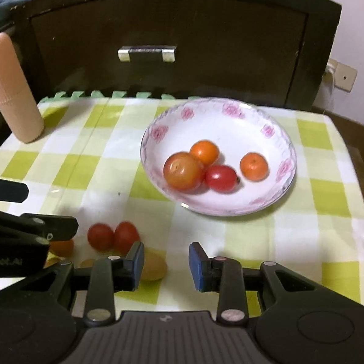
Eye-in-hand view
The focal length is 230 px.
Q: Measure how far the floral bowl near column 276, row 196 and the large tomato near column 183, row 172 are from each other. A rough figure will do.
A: 4 in.
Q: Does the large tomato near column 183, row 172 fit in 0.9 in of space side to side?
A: No.
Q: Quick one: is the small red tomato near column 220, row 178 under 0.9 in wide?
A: No.
